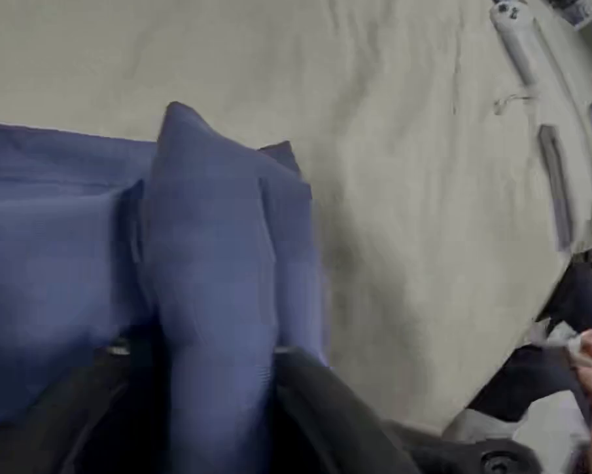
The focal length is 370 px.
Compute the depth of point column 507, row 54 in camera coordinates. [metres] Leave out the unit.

0.446

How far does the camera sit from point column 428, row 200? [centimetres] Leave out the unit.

25.3

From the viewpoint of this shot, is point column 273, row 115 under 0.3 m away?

Yes

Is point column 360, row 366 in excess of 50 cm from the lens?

No

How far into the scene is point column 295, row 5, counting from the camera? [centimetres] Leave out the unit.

20.9

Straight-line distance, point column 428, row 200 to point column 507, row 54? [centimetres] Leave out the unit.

36.5

